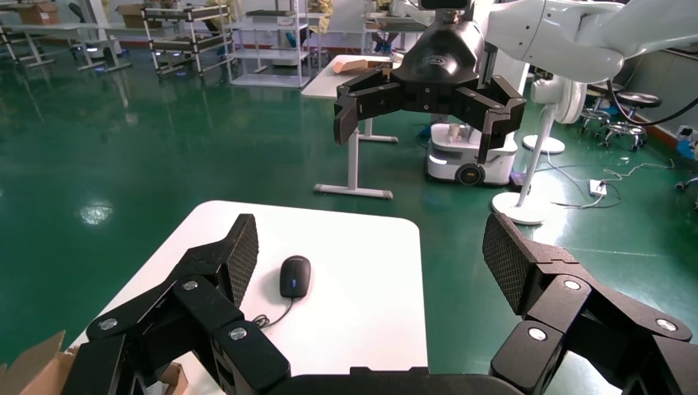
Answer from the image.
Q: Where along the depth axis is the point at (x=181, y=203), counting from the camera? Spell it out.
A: Two hundred fifty-four centimetres.
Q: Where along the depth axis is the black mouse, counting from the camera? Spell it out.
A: Seventy-one centimetres.
